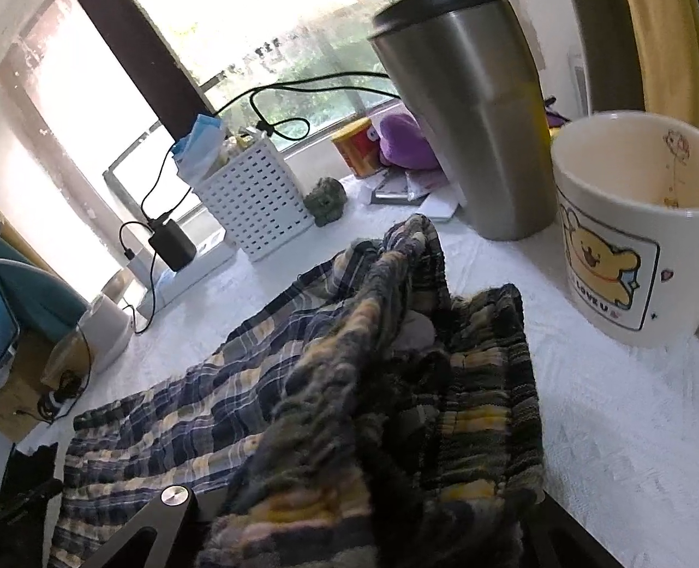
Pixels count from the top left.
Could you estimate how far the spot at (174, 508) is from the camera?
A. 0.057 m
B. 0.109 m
A
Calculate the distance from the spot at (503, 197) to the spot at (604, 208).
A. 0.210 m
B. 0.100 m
B
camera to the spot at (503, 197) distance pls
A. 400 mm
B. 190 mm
B
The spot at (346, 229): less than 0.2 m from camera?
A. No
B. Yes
A
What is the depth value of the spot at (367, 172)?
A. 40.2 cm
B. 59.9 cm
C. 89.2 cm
A
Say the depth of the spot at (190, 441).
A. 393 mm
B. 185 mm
B
